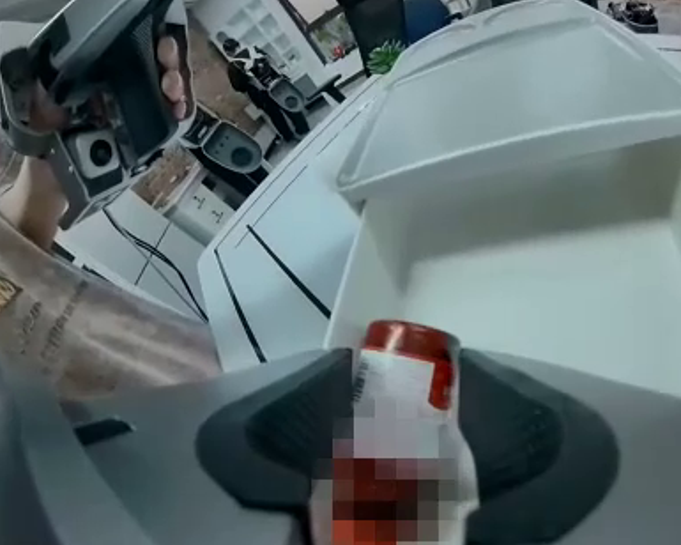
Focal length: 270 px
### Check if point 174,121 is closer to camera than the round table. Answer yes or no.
Not in this picture.

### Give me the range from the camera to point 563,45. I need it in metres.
0.094

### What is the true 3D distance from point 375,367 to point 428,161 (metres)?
0.091

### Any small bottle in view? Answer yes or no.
Yes.

